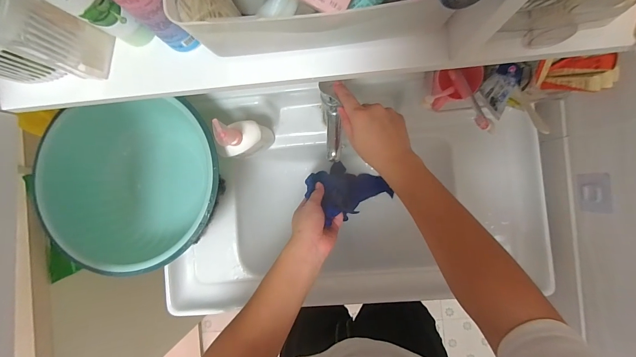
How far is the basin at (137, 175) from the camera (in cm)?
59.0
